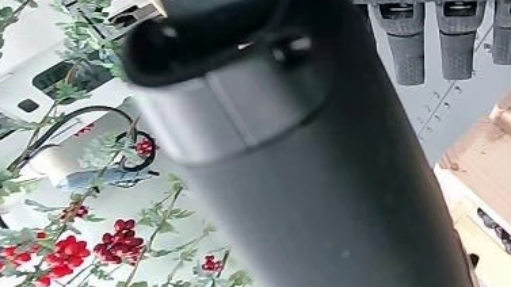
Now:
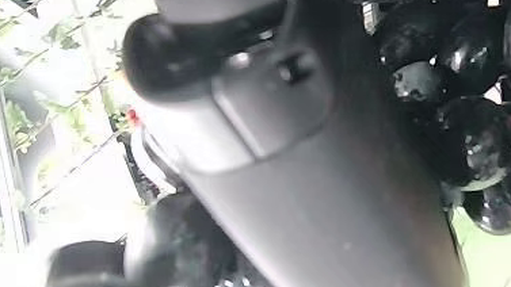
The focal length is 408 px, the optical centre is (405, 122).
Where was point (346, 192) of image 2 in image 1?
moved
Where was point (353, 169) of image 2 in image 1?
moved
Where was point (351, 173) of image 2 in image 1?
moved
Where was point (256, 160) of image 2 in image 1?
moved
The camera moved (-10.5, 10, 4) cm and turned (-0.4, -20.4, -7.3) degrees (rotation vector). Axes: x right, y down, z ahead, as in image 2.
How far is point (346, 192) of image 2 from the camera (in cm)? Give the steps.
Match in image 1: it moved, so can't triangulate
Estimated depth ≈ 6.9 cm
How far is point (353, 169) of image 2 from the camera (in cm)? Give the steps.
Match in image 1: it moved, so can't triangulate
Estimated depth ≈ 6.7 cm
